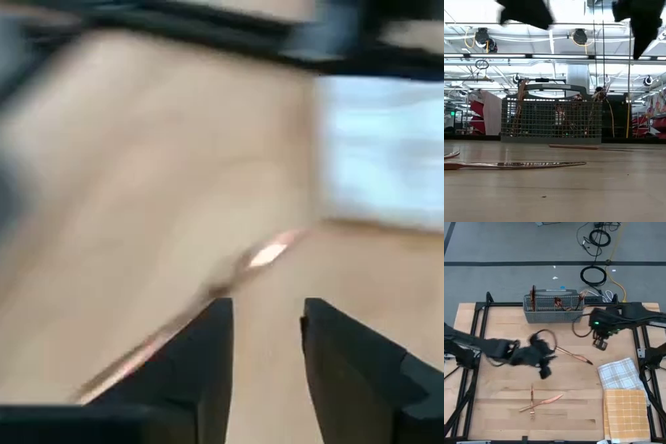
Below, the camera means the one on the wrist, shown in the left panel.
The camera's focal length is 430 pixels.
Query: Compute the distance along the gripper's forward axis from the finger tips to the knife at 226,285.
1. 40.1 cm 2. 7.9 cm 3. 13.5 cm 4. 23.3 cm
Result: 4
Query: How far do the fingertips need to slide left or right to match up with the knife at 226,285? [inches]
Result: 0.7 in to the left
